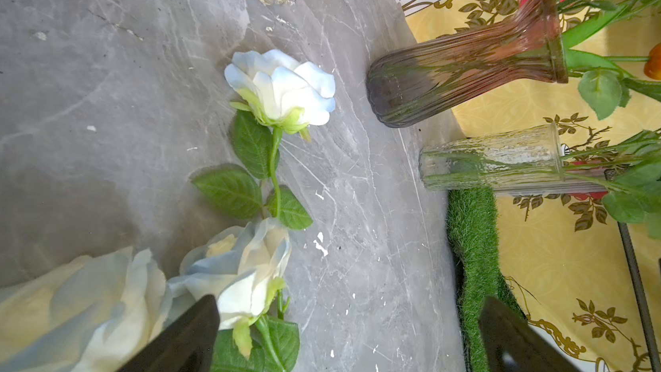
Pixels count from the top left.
The physical length of the pale blue-white rose @ <285, 89> comes to roughly eighty-seven millimetres.
The estimated width of the pale blue-white rose @ <285, 89> is fifty-three millimetres.
Measured in 3D, the distance from the pale blue-white rose @ <285, 89> to the green stem @ <277, 130> is forty-two millimetres.
